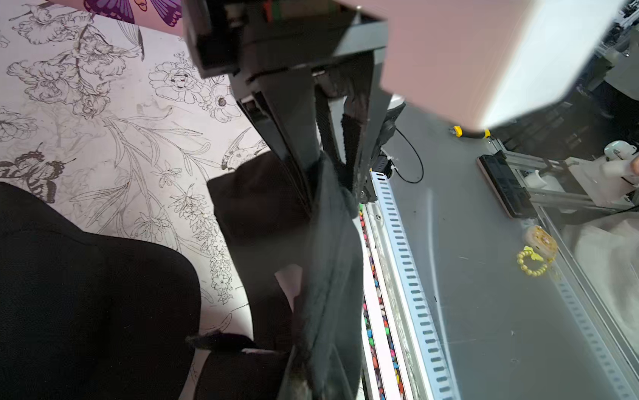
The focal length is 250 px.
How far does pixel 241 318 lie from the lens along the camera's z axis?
0.309 metres

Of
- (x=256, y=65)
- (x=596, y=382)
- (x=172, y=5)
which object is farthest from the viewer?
(x=172, y=5)

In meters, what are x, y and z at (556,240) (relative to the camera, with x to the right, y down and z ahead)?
(0.555, 0.089, 0.605)

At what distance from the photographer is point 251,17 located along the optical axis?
8.8cm

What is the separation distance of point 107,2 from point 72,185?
16.81 inches

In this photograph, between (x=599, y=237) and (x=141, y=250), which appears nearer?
(x=141, y=250)

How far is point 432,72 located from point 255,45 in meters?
0.068

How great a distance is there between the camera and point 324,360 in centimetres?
7.4

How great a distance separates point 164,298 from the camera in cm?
25.8

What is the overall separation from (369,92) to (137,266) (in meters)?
0.284

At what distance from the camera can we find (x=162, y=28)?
0.564m

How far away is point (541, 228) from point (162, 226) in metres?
0.737

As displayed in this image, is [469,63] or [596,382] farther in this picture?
[596,382]

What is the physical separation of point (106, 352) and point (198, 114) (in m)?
0.350

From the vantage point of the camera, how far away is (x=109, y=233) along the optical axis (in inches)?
12.09

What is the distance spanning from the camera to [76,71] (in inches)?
16.05

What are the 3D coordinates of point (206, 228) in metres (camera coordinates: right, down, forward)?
(-0.158, 0.036, 0.351)

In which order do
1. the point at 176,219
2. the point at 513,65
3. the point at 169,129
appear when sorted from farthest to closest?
1. the point at 169,129
2. the point at 176,219
3. the point at 513,65

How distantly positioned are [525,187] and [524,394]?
442mm

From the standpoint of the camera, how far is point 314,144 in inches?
4.60

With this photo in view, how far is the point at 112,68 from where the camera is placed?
0.436 m

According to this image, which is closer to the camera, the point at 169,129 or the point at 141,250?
the point at 141,250

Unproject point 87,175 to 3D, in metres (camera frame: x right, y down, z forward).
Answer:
(-0.308, -0.030, 0.332)
